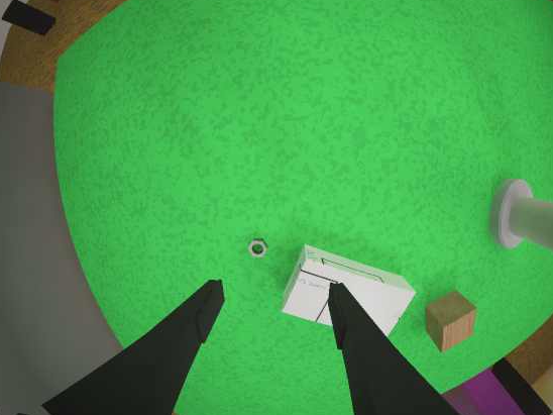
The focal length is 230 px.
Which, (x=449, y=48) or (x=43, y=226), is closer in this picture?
(x=449, y=48)

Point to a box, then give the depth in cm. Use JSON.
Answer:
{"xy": [360, 280], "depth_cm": 17.7}

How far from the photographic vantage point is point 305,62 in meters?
0.183

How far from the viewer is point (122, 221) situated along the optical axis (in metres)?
0.233

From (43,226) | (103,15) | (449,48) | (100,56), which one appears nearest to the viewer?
(449,48)

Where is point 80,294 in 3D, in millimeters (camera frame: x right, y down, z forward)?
(-417, 191, 327)

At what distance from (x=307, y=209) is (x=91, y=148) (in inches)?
11.31

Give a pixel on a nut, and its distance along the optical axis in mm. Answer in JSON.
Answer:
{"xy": [256, 252], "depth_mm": 214}

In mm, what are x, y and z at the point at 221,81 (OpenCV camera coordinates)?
(-56, -124, 194)

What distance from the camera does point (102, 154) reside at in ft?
0.727

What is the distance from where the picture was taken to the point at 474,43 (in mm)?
148

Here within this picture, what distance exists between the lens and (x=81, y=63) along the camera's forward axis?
20.3 centimetres

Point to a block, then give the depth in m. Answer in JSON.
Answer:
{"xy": [450, 320], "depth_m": 0.170}

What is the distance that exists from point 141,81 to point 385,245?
1.067ft

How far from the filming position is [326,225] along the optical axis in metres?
0.209

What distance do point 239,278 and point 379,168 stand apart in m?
0.179

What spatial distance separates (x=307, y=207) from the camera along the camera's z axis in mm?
207

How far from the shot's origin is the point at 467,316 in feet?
0.534

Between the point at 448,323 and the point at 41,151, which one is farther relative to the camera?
the point at 41,151

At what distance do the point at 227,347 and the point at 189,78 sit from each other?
321 mm
